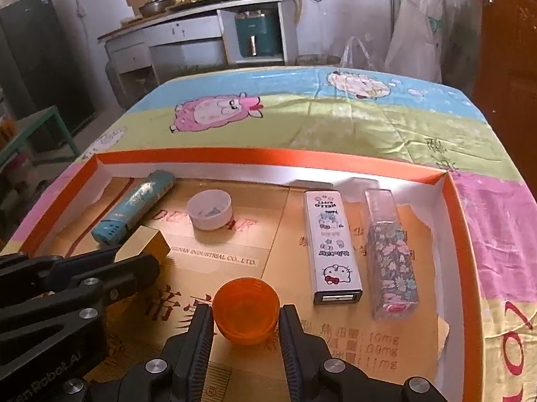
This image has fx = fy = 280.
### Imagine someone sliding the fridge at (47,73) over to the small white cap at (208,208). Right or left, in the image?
right

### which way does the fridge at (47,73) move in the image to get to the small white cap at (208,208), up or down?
down

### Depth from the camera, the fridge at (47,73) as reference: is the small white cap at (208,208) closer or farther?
closer

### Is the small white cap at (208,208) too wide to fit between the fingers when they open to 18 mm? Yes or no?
yes

